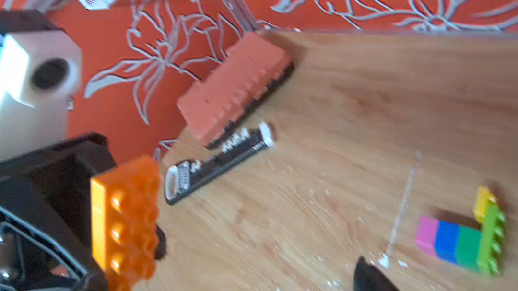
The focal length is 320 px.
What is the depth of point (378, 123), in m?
0.529
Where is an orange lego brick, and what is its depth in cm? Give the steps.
Location: (123, 189)
Edges: (91, 229), (156, 229)
Apparent span = 156 - 91 = 65 px
Physical span ≈ 2.7 cm
Distance = focal length · physical span / apparent span = 320 · 2.7 / 65 = 13.3 cm
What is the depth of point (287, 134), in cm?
63.3
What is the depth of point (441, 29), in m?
0.585
